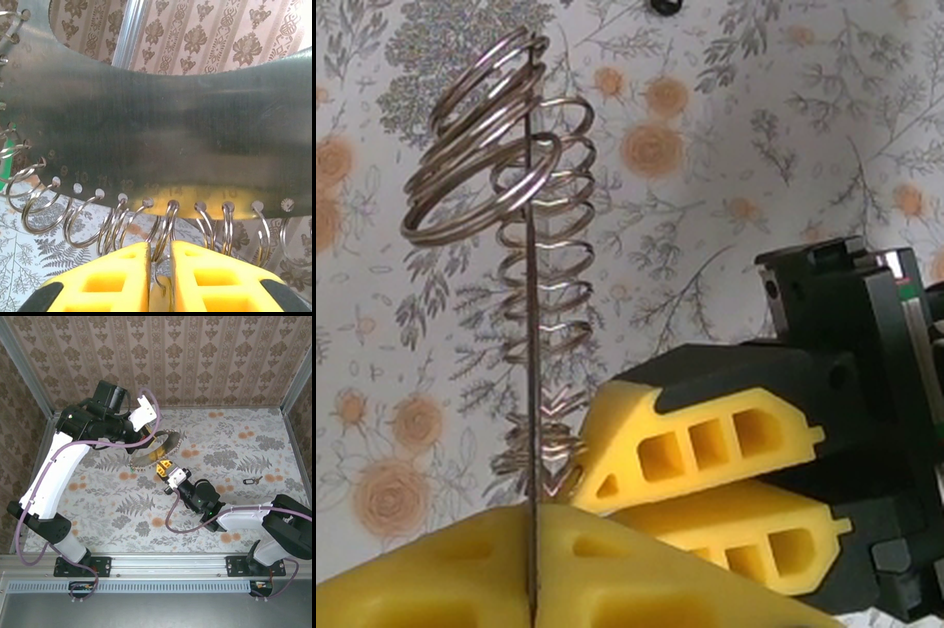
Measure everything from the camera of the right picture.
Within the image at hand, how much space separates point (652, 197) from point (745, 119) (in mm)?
85

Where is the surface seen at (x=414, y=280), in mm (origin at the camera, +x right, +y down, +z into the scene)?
(-128, -20, 466)

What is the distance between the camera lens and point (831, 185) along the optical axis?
52.2 centimetres

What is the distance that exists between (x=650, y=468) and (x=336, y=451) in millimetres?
287

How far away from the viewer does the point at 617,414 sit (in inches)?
7.87

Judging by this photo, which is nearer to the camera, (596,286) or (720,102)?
(596,286)

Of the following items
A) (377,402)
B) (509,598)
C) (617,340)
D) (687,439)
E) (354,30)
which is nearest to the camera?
(509,598)

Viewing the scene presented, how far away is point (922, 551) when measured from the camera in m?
0.207

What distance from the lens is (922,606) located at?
0.747 ft

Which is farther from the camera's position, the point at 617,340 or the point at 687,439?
the point at 617,340

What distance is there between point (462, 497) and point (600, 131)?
0.239 m

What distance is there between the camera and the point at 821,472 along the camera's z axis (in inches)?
8.58

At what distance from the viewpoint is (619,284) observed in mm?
484

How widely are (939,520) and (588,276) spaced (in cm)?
30.3

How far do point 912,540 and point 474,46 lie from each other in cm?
42.3

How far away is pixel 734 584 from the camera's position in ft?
0.250

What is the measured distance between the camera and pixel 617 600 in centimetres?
7.4

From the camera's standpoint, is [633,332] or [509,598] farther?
[633,332]

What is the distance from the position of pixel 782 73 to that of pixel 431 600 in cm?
51.8

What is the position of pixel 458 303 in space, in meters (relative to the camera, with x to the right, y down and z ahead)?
(-0.102, -0.007, 0.466)

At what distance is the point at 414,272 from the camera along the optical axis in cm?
46.7

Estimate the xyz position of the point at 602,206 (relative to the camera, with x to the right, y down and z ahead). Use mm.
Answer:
(-18, -67, 497)

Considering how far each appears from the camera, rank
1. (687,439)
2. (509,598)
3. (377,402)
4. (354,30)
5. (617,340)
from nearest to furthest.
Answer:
(509,598) → (687,439) → (377,402) → (617,340) → (354,30)
